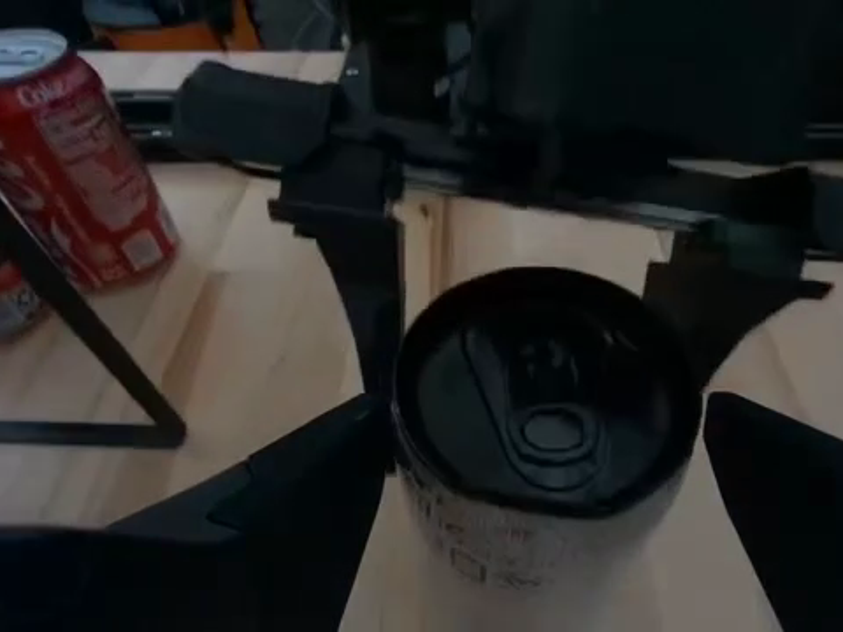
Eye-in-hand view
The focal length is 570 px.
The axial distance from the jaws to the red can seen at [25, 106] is 16.8 cm.
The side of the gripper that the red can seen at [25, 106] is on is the left.
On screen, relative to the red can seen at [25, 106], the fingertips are lower.
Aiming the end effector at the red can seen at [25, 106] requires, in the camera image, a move up.
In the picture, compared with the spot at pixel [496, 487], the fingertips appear higher.
